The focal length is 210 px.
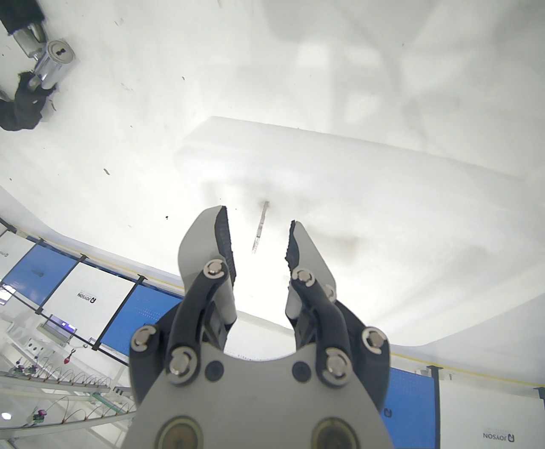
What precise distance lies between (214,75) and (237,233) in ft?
0.391

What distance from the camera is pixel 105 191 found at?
0.282m

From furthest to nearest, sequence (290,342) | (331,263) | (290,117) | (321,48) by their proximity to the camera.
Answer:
(290,342), (331,263), (290,117), (321,48)

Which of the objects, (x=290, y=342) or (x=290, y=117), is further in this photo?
(x=290, y=342)

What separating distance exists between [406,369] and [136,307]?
366.6cm

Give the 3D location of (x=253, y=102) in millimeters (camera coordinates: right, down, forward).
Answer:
(-4, -78, 125)

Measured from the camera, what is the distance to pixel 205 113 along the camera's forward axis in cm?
14.2

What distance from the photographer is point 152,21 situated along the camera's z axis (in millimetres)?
106

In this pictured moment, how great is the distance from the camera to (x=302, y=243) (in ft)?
0.372

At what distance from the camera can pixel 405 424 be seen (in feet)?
6.153

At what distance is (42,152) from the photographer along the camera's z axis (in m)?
0.260

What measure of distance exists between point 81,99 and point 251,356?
9.256 ft

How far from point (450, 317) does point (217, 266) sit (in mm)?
272

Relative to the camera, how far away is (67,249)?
3635 millimetres

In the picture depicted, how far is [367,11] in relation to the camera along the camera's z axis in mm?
79

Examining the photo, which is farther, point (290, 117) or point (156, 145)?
point (156, 145)

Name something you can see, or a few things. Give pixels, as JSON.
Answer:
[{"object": "key", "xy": [259, 228]}]

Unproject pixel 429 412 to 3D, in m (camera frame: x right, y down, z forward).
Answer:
(1.781, 1.940, 1.916)
